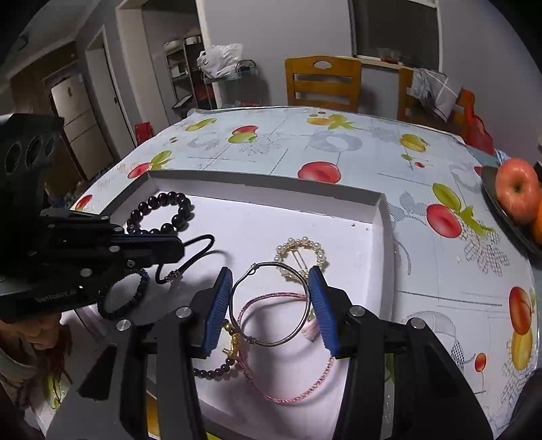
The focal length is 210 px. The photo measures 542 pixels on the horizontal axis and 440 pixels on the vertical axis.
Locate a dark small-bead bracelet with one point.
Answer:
(142,278)

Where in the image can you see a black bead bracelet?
(185, 205)

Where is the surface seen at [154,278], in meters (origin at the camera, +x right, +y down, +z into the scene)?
(-0.104, 0.051, 0.165)

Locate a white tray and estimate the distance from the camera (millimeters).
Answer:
(271, 179), 192 millimeters

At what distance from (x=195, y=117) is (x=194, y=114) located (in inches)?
1.47

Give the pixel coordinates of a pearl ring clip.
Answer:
(298, 240)

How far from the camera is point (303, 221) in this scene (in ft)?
0.630

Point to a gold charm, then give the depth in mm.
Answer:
[234, 345], 114 mm

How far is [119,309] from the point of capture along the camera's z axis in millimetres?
138

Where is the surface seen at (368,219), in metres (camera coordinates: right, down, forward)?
(0.091, -0.002, 0.176)

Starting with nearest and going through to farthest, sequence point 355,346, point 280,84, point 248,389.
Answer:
point 355,346
point 248,389
point 280,84

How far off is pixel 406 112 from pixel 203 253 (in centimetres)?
109.9

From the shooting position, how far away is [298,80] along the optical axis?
95.3 centimetres

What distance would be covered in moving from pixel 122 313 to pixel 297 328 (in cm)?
14.8

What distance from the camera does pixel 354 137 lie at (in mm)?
324

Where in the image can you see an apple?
(515, 190)

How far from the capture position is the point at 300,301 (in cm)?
13.9

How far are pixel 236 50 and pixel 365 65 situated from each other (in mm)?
702

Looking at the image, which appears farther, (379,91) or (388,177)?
(379,91)

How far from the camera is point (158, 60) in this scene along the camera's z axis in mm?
1586

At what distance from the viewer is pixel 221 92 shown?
1.250 m

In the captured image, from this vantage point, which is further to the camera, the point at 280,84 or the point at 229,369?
the point at 280,84

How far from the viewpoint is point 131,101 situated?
5.449 ft
